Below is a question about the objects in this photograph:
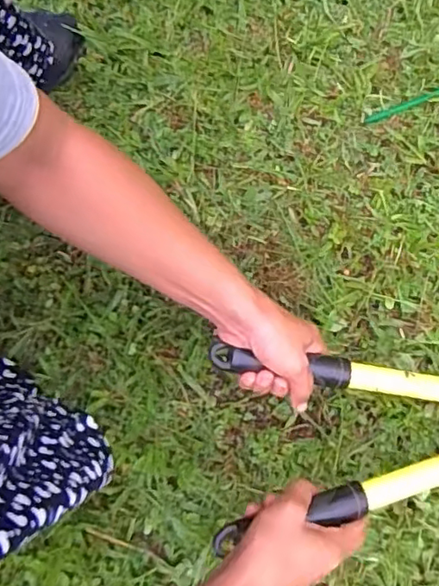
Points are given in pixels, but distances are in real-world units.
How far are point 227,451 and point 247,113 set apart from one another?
39.4 centimetres

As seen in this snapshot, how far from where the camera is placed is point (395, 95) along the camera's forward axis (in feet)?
2.252

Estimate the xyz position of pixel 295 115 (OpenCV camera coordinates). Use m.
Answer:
(0.097, -0.229, 0.693)

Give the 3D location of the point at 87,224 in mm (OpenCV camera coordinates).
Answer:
(-104, -57, 463)

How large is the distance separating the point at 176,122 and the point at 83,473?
40.4 cm

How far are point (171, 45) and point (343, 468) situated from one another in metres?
0.556

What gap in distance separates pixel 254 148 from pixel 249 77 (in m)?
0.102

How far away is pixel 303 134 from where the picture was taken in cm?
68.8

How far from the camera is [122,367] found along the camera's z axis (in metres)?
0.644

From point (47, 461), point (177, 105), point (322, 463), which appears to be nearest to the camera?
point (47, 461)

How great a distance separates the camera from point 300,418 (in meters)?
0.631

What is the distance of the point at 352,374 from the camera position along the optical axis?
56.8 centimetres

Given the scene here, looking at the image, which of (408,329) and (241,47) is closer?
(408,329)

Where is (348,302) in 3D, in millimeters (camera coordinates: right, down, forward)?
(147, 9, 640)

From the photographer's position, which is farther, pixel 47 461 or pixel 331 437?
pixel 331 437

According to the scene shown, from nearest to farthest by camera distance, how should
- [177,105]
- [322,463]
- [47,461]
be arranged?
[47,461] → [322,463] → [177,105]

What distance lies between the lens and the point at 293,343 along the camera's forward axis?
523mm

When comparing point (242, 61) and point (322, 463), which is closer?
point (322, 463)

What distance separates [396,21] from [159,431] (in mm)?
589

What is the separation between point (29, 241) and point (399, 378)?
0.444 metres

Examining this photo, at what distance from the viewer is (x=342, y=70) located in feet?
2.275

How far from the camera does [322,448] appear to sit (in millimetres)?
615

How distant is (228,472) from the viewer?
2.057ft
